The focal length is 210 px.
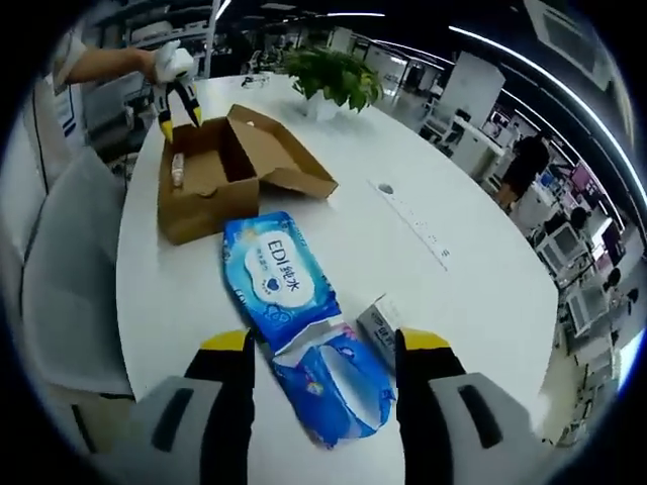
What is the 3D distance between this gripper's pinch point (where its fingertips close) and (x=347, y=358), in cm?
9.4

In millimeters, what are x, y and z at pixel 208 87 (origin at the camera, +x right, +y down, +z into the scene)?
(-738, -970, 953)

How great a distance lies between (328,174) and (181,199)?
0.902ft

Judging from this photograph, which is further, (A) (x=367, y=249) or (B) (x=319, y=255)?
(A) (x=367, y=249)

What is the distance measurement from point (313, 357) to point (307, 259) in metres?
0.13

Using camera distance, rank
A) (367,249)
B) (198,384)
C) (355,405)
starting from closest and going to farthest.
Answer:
(198,384), (355,405), (367,249)

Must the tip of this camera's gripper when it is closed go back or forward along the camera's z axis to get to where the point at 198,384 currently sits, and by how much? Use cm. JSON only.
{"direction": "back", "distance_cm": 7.4}

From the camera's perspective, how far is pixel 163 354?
18.3cm

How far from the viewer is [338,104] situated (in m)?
0.64

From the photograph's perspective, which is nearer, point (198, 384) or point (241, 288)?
point (198, 384)

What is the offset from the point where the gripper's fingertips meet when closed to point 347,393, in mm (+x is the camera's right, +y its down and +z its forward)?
(11, 93, 36)

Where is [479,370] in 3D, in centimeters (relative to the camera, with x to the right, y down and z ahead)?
(27.3, 23.1, 24.4)

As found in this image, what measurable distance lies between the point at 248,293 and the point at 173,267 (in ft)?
0.46

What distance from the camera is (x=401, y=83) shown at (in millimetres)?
4474

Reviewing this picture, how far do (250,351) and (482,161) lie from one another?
10.793ft

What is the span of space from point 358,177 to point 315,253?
264mm

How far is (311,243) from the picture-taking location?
351 mm

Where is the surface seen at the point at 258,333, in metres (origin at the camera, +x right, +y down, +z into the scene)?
(-0.083, 0.119, 0.239)

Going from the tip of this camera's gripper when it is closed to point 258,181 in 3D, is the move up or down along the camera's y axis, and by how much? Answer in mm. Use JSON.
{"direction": "up", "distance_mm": 138}

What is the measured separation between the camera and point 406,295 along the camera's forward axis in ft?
1.06

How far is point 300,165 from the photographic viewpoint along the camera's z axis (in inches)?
18.14

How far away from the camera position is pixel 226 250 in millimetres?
263

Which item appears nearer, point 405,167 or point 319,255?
point 319,255

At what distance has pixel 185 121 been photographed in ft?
1.89

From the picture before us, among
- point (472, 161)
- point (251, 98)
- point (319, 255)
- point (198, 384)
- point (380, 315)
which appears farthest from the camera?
point (472, 161)

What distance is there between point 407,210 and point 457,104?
541.4cm

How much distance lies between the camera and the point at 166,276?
0.823 ft
